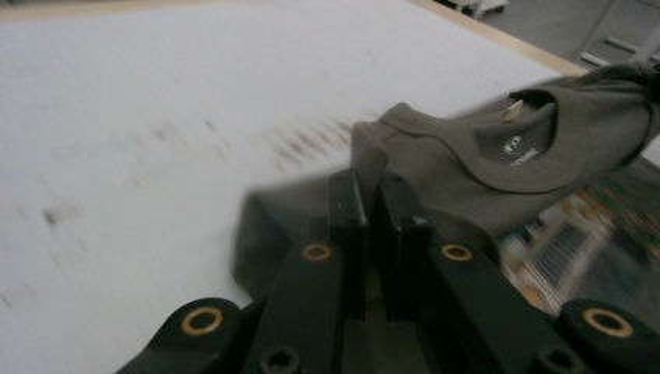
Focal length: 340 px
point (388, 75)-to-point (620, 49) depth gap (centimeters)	234
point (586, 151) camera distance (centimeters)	19
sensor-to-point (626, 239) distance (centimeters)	21
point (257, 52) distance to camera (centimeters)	32
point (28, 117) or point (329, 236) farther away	point (28, 117)
